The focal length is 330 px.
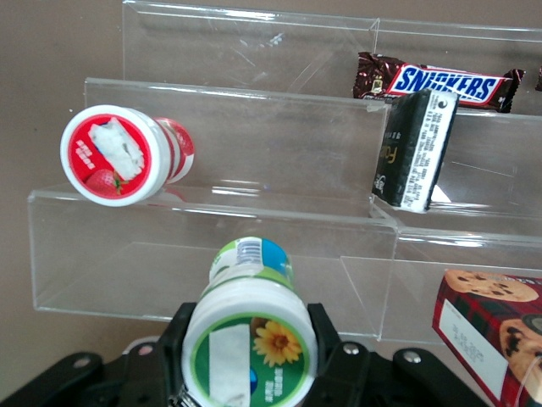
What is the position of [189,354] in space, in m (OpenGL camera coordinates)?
(-0.032, -0.057, -0.122)

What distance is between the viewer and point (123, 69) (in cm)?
32.7

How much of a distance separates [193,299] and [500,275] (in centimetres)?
19.4

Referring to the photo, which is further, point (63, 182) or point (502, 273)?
point (63, 182)

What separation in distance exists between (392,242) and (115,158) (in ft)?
0.562

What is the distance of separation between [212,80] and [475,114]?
249 mm

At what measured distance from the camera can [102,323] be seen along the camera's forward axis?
0.378m

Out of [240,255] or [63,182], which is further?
[63,182]

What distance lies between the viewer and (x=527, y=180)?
32.8 cm

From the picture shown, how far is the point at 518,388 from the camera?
0.443 feet

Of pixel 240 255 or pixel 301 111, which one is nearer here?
pixel 240 255

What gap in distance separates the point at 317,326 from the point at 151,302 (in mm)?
133

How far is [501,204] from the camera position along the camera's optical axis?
0.334 m

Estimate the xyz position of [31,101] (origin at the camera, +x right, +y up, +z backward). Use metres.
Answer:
(-0.251, 0.106, -0.334)

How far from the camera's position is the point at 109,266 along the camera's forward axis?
0.713 feet

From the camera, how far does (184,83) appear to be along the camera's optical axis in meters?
0.329

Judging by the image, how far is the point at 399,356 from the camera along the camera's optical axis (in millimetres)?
100

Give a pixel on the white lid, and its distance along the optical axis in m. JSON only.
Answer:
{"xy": [250, 346], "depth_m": 0.124}
